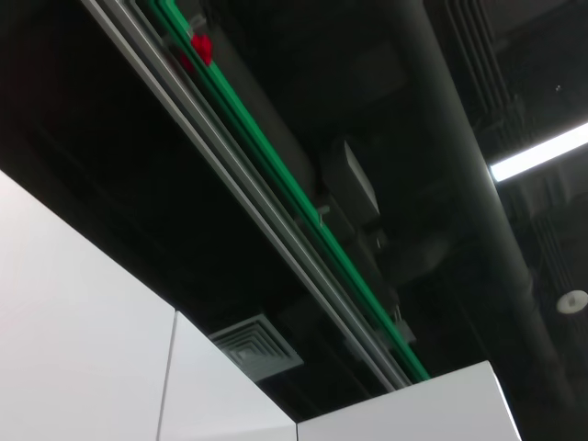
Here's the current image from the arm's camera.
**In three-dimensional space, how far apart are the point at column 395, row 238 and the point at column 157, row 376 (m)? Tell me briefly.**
It comes to 2.43 meters.

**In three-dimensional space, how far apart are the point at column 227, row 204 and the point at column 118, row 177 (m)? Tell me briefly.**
It comes to 0.49 meters.

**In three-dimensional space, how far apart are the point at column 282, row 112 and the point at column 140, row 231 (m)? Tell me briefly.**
It comes to 0.86 meters.

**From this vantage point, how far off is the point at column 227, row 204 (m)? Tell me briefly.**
Maybe 2.55 meters.

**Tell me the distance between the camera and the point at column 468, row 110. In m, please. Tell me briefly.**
Looks like 2.67 meters.

